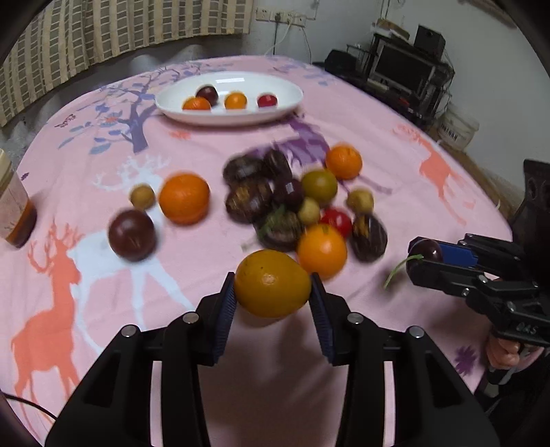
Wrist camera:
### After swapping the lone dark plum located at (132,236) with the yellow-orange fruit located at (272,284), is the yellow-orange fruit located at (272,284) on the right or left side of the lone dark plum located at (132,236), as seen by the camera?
left

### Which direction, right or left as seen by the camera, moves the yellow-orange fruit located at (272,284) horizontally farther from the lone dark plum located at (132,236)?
right

